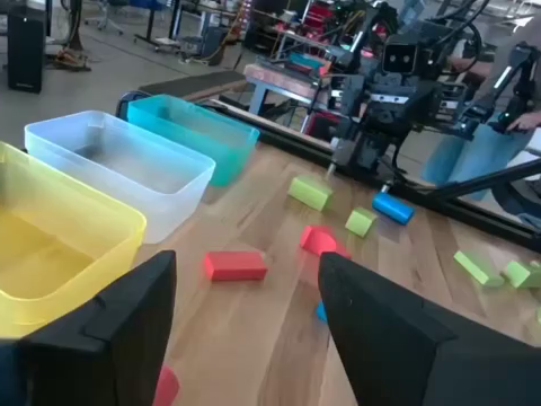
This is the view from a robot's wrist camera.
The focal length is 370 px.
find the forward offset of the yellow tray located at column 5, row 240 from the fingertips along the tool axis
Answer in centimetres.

around 19.2 centimeters

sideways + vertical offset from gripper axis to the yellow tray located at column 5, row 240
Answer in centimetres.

20.1 centimeters left / 8.2 centimeters down

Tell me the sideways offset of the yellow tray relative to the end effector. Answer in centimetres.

20.1 centimeters left

